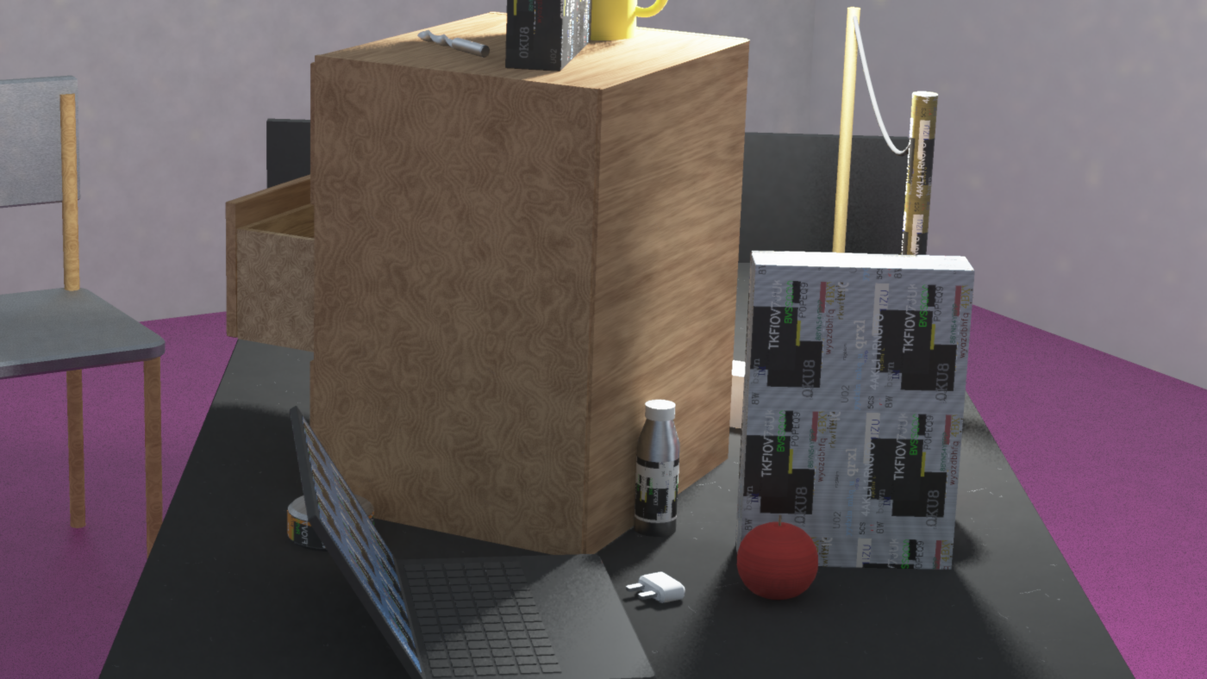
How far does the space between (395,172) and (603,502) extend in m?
0.39

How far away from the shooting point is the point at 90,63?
18.752 feet

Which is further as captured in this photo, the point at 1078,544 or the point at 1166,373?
the point at 1166,373

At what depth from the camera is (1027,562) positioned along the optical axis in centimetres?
243.8

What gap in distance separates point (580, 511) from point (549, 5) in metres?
0.49

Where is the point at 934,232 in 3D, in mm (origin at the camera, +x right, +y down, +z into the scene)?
(879, -285, 6482)

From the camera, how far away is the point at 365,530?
2.26 m

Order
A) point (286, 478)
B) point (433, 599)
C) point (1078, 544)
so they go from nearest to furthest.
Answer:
point (433, 599), point (286, 478), point (1078, 544)

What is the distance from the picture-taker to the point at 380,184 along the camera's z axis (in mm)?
2398

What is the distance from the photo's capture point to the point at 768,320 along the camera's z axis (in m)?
2.33

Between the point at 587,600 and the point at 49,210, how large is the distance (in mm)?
3755

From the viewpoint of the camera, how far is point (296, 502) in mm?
2428

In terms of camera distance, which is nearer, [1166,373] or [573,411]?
[573,411]

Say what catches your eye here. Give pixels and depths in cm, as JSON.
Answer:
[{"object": "charger", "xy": [658, 588], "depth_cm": 229.8}, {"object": "box", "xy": [856, 403], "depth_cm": 236.0}]

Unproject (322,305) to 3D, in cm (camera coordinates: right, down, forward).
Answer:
(-28.3, -3.4, 246.1)

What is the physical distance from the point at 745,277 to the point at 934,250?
3.07 m

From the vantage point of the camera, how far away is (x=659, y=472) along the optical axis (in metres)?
2.45

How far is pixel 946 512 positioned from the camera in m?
2.39
